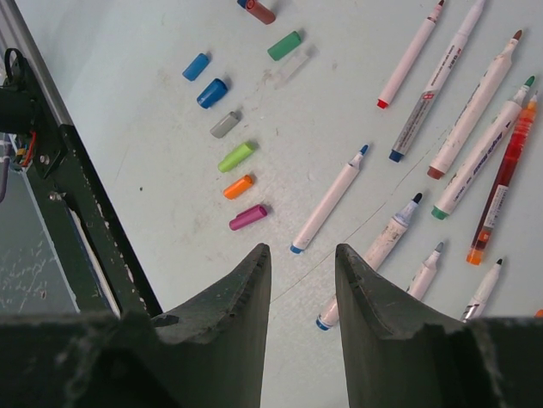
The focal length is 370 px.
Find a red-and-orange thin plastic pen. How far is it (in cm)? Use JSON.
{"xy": [499, 189], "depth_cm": 25.1}
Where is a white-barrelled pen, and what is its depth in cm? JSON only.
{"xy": [347, 174], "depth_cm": 30.3}
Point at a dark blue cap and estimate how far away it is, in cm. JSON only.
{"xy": [216, 89], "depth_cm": 36.8}
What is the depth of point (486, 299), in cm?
25.8
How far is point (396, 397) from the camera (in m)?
0.063
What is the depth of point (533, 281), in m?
0.247
